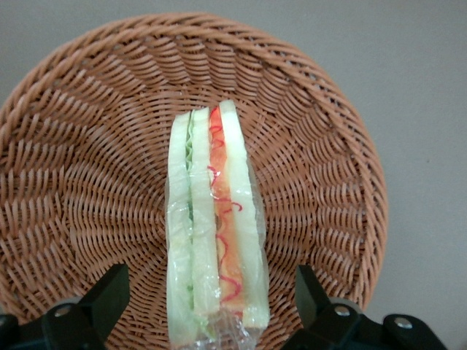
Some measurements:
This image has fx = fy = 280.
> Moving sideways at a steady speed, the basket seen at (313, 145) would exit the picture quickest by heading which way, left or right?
right
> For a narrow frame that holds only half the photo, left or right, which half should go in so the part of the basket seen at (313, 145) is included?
right
